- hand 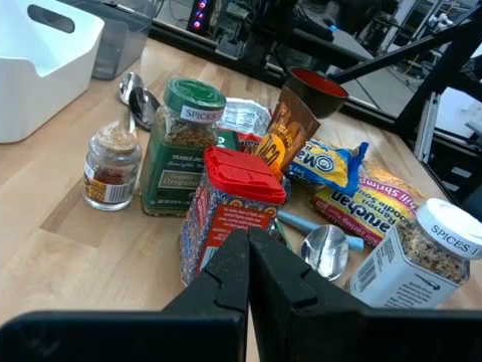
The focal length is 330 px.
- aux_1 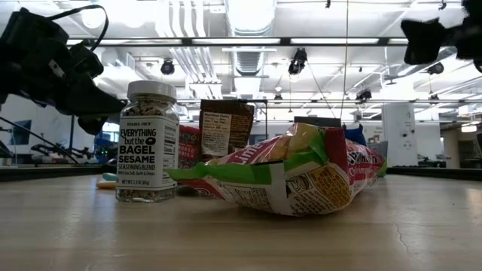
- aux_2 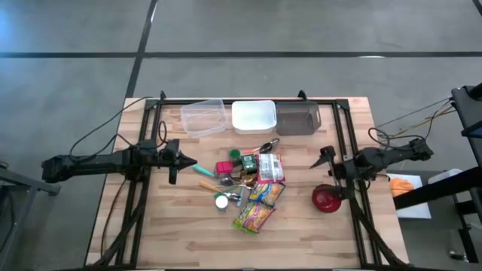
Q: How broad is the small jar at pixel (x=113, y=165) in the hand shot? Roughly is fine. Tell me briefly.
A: Roughly 4 centimeters.
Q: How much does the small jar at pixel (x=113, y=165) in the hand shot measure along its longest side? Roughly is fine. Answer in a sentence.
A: I'd say 7 centimeters.
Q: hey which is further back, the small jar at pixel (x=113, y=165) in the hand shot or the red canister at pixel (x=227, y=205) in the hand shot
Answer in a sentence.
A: That would be the small jar.
